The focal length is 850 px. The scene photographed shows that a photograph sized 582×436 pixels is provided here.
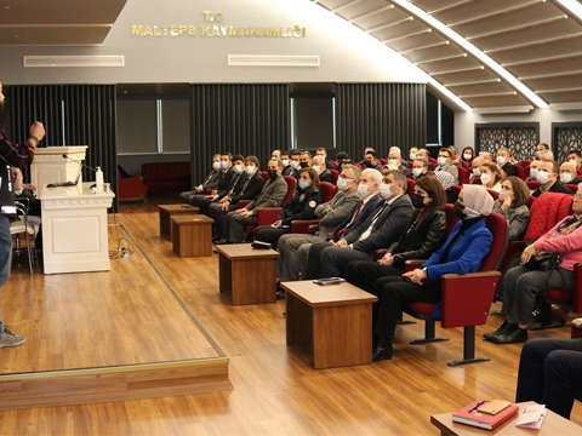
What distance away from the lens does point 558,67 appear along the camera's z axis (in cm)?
1444

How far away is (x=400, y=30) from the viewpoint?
655 inches

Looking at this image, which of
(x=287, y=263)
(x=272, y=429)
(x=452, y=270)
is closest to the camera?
(x=272, y=429)

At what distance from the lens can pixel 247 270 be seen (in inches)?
291

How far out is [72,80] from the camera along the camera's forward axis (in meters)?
16.0

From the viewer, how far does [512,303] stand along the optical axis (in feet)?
19.4

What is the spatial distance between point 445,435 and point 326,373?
2.31 m

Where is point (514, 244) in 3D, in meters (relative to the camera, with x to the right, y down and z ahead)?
(1.78, 0.21, 6.70)

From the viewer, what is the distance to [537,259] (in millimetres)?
5790

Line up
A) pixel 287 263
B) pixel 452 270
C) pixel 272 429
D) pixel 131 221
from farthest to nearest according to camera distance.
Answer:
pixel 131 221 → pixel 287 263 → pixel 452 270 → pixel 272 429

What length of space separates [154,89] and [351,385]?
13859 millimetres

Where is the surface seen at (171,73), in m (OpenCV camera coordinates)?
(-2.32, -2.82, 16.57)

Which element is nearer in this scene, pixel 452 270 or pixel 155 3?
pixel 452 270

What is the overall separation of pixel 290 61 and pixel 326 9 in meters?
1.35

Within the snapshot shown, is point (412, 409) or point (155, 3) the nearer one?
point (412, 409)

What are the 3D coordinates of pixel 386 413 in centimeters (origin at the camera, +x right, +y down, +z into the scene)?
(51, 104, 450)

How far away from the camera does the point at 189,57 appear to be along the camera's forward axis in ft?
54.8

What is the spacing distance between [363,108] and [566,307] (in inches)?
494

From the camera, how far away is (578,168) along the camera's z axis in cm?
1127

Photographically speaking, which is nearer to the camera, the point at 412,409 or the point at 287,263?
the point at 412,409

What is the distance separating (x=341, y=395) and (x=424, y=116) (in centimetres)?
1417

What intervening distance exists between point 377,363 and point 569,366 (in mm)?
1964

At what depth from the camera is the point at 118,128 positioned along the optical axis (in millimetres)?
19606
